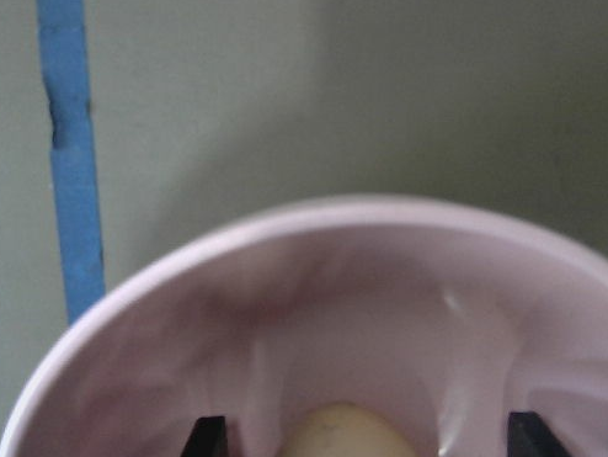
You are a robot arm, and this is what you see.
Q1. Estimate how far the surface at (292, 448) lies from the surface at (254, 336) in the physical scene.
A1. Roughly 3.2 centimetres.

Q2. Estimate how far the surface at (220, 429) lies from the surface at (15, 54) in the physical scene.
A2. Roughly 10.1 centimetres.

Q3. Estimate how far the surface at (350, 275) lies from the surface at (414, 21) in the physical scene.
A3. Roughly 6.2 centimetres.

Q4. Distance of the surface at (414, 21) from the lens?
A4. Roughly 12.9 centimetres.

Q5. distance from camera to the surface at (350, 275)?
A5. Roughly 14.2 centimetres.

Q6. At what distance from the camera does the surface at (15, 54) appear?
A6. Roughly 12.9 centimetres.

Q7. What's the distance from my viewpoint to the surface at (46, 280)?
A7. Roughly 14.6 centimetres.

